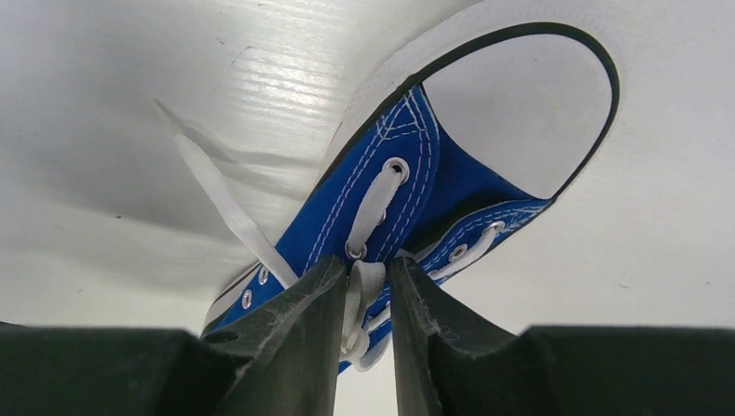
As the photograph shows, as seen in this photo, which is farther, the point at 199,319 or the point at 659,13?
the point at 199,319

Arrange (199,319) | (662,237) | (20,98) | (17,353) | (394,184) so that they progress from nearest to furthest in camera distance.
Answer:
(17,353)
(394,184)
(20,98)
(662,237)
(199,319)

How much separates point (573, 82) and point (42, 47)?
0.211 meters

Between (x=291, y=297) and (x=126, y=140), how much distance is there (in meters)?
0.134

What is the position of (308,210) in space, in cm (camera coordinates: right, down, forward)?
(-2.2, 0.1, 15.2)

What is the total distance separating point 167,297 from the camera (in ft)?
0.795

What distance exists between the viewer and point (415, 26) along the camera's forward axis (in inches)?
5.91

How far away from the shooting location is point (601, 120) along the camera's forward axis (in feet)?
0.541

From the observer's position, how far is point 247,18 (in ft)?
0.495

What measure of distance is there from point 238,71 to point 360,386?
230 mm

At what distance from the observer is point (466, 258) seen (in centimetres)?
15.0

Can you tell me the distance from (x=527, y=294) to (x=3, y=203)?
11.23 inches

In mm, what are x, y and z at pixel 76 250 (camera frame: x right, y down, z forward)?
(-162, 24, 224)

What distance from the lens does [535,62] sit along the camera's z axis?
0.498ft

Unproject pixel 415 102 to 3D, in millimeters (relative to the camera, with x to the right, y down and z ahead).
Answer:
(15, -33, 128)

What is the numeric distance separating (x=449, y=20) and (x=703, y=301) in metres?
0.223

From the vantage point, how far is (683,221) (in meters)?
0.196

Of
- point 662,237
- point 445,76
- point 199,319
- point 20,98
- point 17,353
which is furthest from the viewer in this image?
point 199,319

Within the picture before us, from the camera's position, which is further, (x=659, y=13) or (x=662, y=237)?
(x=662, y=237)

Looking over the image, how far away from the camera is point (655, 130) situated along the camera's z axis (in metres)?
0.170

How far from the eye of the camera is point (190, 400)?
0.035 metres

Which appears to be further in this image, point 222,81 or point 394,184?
point 222,81

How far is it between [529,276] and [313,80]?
0.510 ft
